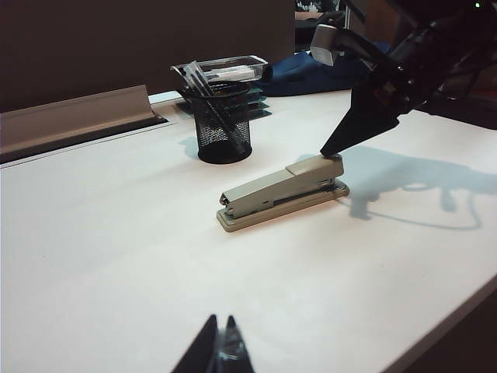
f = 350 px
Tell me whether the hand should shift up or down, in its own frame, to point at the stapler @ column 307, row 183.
down
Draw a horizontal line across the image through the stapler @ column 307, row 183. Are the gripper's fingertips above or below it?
below
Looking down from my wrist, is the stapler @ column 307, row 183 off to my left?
no
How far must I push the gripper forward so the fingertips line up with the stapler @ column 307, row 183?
0.286 m
